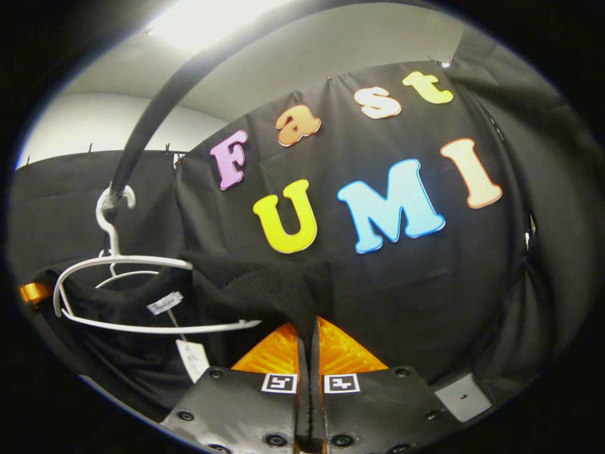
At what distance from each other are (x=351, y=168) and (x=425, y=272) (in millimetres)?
566

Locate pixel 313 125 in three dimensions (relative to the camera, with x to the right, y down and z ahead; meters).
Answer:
(0.049, -0.573, 0.890)

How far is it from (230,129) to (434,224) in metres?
1.255

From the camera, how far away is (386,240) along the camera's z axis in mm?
742

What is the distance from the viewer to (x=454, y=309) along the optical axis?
1.898 ft

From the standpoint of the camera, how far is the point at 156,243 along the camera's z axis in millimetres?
1062

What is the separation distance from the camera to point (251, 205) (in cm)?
102.5

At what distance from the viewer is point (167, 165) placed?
46.55 inches

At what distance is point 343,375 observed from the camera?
62 millimetres

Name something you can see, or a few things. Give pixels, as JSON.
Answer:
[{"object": "white tag", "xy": [165, 303]}, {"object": "rail", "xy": [155, 113]}]

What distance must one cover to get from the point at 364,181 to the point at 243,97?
2262 mm

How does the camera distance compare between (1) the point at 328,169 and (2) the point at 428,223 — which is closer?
(2) the point at 428,223

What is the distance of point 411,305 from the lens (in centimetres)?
67.7

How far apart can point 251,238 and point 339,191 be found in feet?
1.669

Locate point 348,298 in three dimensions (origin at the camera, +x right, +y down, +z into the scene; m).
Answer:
(0.197, 0.354, 0.813)

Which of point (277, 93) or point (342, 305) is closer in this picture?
point (342, 305)

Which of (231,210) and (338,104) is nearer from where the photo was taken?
(338,104)

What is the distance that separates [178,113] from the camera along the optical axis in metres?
1.762
